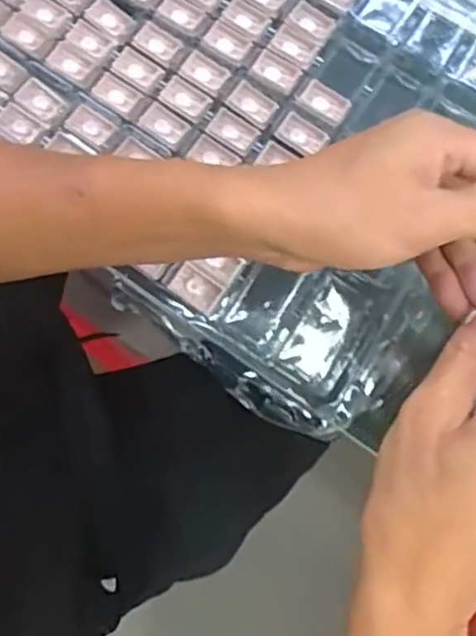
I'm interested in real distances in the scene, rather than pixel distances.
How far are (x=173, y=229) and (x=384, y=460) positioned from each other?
5.31 inches

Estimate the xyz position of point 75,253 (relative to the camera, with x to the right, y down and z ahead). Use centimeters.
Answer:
(-8.0, -3.4, 31.5)

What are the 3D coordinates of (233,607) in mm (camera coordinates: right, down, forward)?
(-6, 435, 1163)

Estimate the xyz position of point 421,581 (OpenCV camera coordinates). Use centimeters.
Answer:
(7.2, 9.7, 28.3)

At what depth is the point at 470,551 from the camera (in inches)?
10.97

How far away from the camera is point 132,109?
0.436 metres

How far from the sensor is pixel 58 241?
310 millimetres

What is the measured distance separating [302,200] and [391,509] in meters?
0.129

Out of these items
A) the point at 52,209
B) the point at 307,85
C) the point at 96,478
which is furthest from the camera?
the point at 96,478

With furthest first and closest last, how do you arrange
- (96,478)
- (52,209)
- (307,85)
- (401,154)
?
(96,478) > (307,85) > (52,209) > (401,154)

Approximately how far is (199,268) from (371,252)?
0.584 ft

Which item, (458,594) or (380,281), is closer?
(458,594)

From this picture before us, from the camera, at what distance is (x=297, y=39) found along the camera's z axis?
1.448 feet

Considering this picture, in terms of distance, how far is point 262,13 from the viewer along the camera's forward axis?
440mm

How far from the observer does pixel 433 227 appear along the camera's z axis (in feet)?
0.868

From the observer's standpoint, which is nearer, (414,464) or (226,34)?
(414,464)

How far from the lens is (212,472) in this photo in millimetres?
567

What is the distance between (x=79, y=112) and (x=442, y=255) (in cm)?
26.9

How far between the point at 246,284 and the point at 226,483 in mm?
202

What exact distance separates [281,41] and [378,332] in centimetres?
21.8

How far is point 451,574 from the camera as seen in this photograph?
0.928ft

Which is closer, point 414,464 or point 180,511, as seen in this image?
point 414,464

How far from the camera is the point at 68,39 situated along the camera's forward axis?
43.4cm
